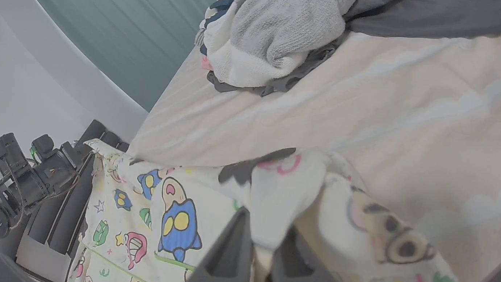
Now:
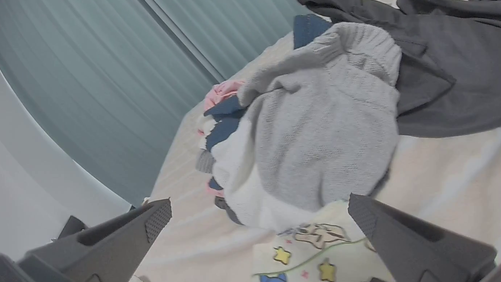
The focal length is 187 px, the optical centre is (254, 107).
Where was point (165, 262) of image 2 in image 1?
[162, 127]
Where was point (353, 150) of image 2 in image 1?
[295, 18]
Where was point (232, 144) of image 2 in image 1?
[220, 19]
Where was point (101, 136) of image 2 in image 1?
[127, 48]
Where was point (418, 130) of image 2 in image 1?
[368, 27]
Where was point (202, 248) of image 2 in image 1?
[190, 111]
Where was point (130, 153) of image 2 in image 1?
[153, 65]
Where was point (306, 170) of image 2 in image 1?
[261, 31]
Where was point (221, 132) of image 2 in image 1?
[217, 16]
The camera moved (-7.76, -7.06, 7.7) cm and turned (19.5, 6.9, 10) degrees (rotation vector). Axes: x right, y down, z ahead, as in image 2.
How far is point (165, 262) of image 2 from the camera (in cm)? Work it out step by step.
Same point in image 1: (162, 127)
Lens distortion: too large to triangulate
Estimated depth ≈ 27.0 cm
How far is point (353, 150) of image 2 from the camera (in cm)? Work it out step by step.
Same point in image 1: (295, 18)
Lens distortion: too large to triangulate
Estimated depth ≈ 15.2 cm
